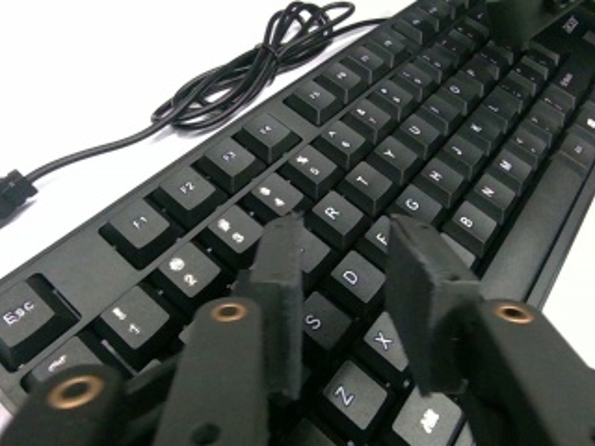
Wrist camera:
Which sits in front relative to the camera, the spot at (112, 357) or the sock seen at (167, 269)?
no sock in view
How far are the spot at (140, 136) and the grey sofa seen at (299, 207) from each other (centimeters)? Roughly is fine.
grey sofa not found
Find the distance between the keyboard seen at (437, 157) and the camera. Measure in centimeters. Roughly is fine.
16 centimeters
